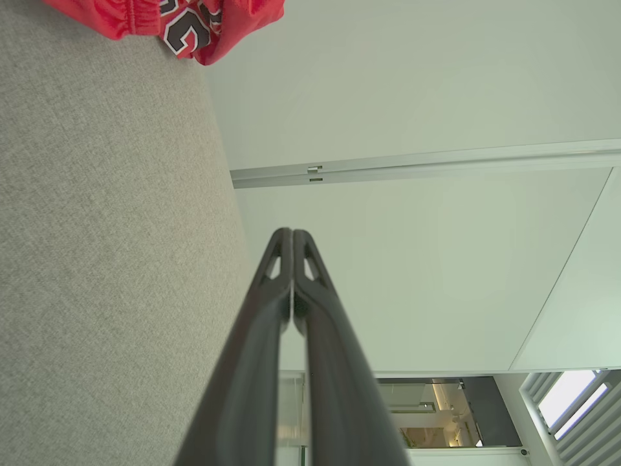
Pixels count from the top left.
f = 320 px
What depth does the camera see the surface at (x=119, y=188) at? Tell me briefly.
Answer: Its depth is about 186 mm.
Say whether the surface at (x=557, y=395) is located less than 5000 mm from the camera that shot this.
Answer: Yes
Tell me how far into the scene the surface at (x=104, y=328) sits, measured from the camera. Tell me briefly.
Answer: Looks like 175 mm.
Please verify whether the lens is less than 2000 mm from the surface at (x=376, y=223).
Answer: Yes
which one is more distant the surface at (x=129, y=148) or the surface at (x=402, y=75)
Tell me briefly.
Answer: The surface at (x=402, y=75) is more distant.
If I'm looking through this camera, how far away is the surface at (x=299, y=67)? Tell me briefly.
Answer: Somewhere near 633 mm.
